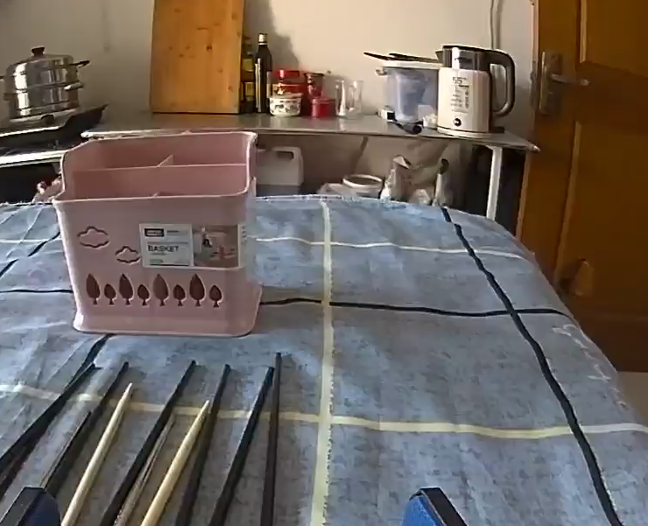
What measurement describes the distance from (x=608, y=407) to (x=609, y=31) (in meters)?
1.40

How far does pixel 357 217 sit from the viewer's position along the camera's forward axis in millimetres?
674

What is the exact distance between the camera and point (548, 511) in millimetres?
244

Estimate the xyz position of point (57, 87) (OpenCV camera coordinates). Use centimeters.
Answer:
(-77.5, -56.6, 144.1)

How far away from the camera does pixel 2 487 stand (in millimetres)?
233

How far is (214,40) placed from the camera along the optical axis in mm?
1627

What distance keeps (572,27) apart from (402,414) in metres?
1.42

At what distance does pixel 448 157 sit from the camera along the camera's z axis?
1.71 m

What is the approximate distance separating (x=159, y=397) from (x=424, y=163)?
1.46 meters

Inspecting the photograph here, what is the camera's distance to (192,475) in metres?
0.26

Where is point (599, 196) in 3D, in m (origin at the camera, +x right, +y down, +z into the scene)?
(0.838, -0.229, 1.478)

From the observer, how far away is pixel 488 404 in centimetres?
32.6

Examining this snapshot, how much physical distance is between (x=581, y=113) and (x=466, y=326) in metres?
1.26

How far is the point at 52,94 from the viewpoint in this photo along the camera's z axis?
143.7cm

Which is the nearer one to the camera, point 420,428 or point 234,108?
point 420,428

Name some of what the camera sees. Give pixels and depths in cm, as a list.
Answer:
- basket [159, 242]: 37.3 cm
- chopsticks [181, 522]: 22.5 cm

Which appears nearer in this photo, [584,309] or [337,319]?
[337,319]

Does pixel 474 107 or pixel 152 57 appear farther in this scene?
pixel 152 57
